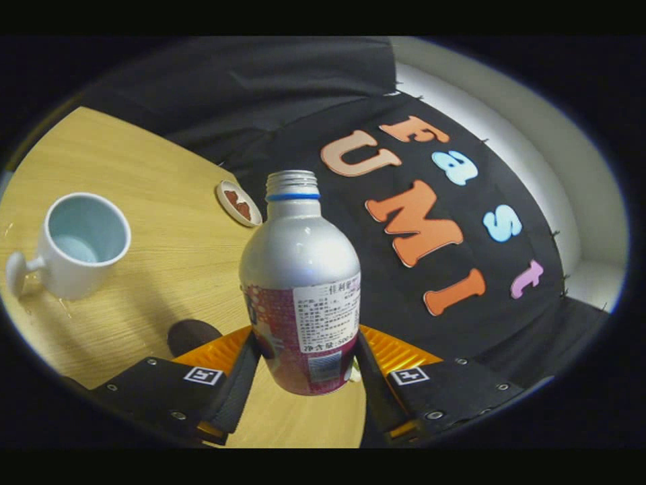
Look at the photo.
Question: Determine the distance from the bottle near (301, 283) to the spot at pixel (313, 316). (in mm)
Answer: Just about 20 millimeters.

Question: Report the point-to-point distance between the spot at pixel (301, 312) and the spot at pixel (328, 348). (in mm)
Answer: Close to 31 millimeters.

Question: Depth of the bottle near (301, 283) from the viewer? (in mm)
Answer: Around 92 millimeters.

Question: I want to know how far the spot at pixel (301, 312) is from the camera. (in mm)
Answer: The spot at pixel (301, 312) sits about 95 millimeters away.

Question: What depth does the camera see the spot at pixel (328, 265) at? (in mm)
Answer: 96 millimeters, roughly.

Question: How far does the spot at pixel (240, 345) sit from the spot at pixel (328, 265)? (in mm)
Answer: Looks like 76 millimeters.

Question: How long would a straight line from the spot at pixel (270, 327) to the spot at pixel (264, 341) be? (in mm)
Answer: ~17 millimeters

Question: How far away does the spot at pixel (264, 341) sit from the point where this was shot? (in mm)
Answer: I'd estimate 106 millimeters.

